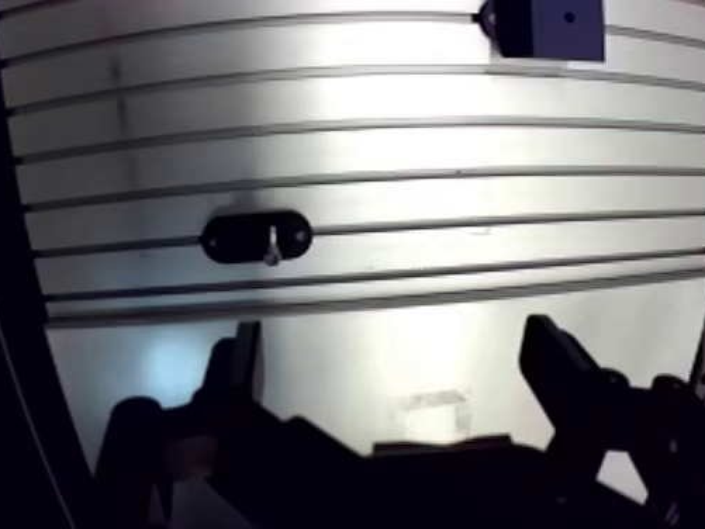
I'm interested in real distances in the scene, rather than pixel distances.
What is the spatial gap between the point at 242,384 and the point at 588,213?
0.51 meters

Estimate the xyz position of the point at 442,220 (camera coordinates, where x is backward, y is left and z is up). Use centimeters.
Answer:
(-52.9, -8.9, 4.4)

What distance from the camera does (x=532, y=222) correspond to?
1.769 ft

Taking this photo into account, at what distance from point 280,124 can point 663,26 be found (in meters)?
0.43

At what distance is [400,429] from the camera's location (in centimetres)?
60.0

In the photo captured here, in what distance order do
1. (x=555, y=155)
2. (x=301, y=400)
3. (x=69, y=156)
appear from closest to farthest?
(x=69, y=156) < (x=555, y=155) < (x=301, y=400)

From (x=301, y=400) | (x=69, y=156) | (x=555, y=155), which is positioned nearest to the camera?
(x=69, y=156)

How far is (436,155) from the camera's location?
0.50 m

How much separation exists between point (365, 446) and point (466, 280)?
225mm

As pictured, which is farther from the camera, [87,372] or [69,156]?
[87,372]

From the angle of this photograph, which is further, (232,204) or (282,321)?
(282,321)

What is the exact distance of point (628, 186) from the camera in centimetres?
53.6

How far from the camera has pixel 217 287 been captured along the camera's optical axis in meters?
0.53

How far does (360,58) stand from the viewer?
18.20 inches

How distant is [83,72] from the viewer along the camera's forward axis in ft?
1.42

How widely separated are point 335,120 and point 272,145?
0.06m

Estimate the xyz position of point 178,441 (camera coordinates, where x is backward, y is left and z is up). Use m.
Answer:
(-0.116, 0.040, -0.041)

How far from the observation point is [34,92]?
43.1 centimetres

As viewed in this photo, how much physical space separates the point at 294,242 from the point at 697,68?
0.50 meters

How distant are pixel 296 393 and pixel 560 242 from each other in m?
0.33

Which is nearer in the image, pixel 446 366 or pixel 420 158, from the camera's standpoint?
pixel 420 158

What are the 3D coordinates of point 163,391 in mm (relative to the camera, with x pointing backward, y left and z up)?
(-547, 202, -138)

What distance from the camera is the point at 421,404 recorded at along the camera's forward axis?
591 millimetres
